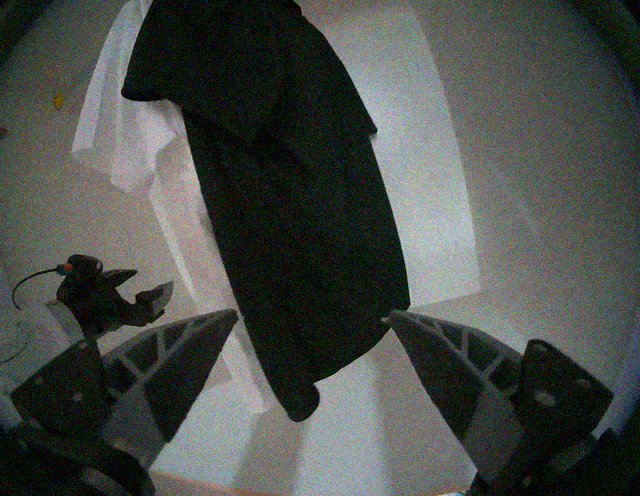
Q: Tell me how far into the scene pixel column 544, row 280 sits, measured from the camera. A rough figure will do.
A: I'd say 39 cm.
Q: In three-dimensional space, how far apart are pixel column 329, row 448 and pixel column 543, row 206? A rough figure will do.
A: roughly 58 cm
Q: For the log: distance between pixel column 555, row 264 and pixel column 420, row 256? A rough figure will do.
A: They're about 36 cm apart.
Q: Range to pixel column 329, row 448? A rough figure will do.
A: About 40 cm from the camera.
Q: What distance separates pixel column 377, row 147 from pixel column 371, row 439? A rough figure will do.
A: Around 66 cm, point to point.
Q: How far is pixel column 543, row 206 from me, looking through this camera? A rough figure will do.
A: It's roughly 36 cm from the lens.
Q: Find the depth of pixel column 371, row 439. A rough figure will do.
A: That's 40 cm.
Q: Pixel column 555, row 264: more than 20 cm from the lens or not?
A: Yes.
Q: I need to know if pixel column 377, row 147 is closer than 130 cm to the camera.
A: Yes.
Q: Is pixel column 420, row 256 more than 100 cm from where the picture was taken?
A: No.
